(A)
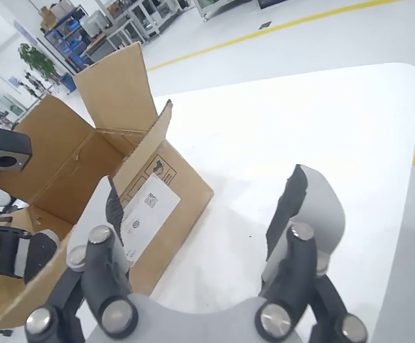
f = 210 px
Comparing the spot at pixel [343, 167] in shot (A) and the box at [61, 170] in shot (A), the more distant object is the box at [61, 170] in shot (A).
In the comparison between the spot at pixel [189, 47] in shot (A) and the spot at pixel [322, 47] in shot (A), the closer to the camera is the spot at pixel [322, 47] in shot (A).
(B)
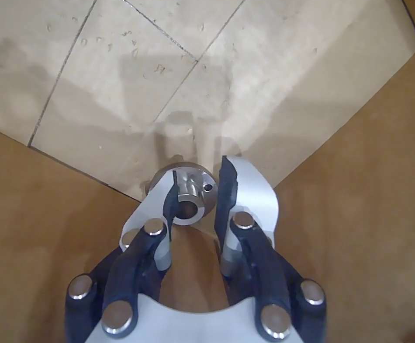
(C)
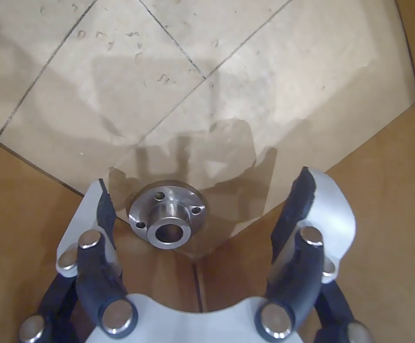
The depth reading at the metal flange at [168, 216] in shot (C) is 6.3 inches.
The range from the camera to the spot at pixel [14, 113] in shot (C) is 4.8 inches.
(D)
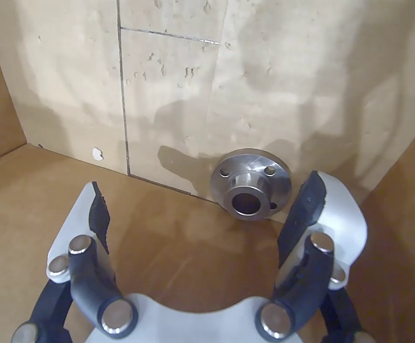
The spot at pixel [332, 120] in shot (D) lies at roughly 5.0 inches from the camera.
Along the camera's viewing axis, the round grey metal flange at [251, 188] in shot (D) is 5.8 inches out.
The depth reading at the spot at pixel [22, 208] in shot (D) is 5.6 inches.
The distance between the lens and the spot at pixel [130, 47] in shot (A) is 10.5 inches.
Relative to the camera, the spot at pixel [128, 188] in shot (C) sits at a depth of 6.4 inches.
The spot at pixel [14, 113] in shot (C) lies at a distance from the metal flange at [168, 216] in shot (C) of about 4.7 inches.
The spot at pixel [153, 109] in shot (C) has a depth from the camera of 5.4 inches.
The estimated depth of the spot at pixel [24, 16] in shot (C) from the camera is 3.9 inches.
